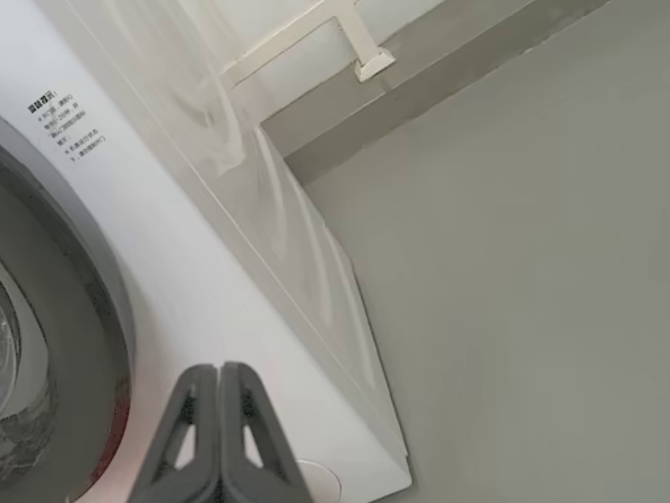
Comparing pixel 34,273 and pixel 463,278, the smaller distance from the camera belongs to pixel 34,273.
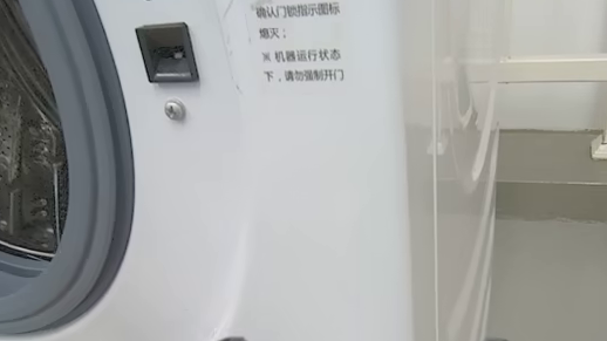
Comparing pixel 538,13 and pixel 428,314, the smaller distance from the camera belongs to pixel 428,314.
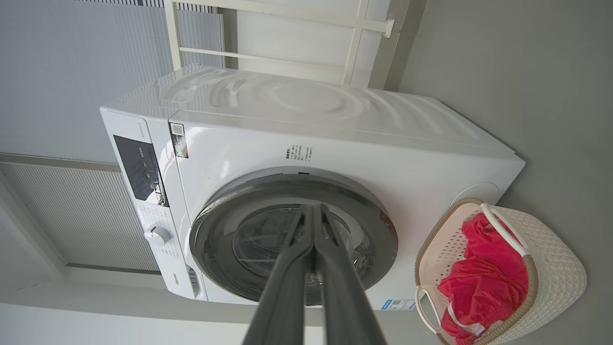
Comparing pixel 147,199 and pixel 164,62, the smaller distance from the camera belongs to pixel 147,199.
